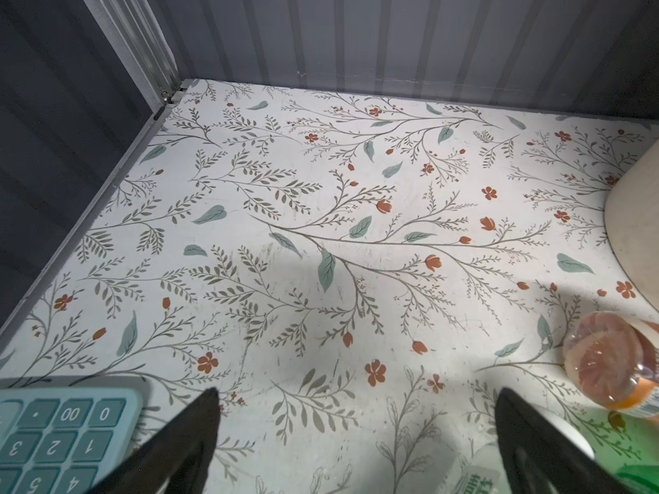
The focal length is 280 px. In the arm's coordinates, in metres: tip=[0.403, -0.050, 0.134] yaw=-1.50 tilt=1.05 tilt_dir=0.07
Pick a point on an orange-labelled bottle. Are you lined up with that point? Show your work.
Orange-labelled bottle: at (650, 371)
Going straight down, the gripper lands at: (351, 426)
Offset right in the picture: about 0.166 m
Offset up in the picture: about 0.020 m
Picture right, in the arm's axes = (cos(yaw), sin(yaw)) = (cos(-1.50), sin(-1.50)) = (0.071, -0.997)
Picture up, in the arm's axes = (-sin(yaw), cos(yaw)) = (0.997, 0.071)
Move = offset right * picture right + offset up * picture up = 0.166 * (0.071, -0.997) + 0.020 * (0.997, 0.071) = (0.032, -0.164) m
Target = tip + move = (0.403, -0.050) + (0.032, -0.164) = (0.435, -0.214) m
Length of the move = sqrt(0.032^2 + (-0.164)^2) = 0.167 m
Lined up (within 0.02 m)? 0.167 >= 0.02, so no
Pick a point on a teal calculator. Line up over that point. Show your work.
Teal calculator: at (43, 439)
Going straight down, the gripper lands at: (351, 426)
Offset right in the picture: about -0.190 m
Offset up in the picture: about -0.008 m
Picture right, in the arm's axes = (cos(yaw), sin(yaw)) = (cos(-1.50), sin(-1.50)) = (0.071, -0.997)
Picture up, in the arm's axes = (-sin(yaw), cos(yaw)) = (0.997, 0.071)
Move = offset right * picture right + offset up * picture up = -0.190 * (0.071, -0.997) + (-0.008) * (0.997, 0.071) = (-0.021, 0.189) m
Target = tip + move = (0.403, -0.050) + (-0.021, 0.189) = (0.382, 0.139) m
Length of the move = sqrt((-0.021)^2 + 0.189^2) = 0.190 m
Already lined up (within 0.02 m)? 0.190 >= 0.02, so no
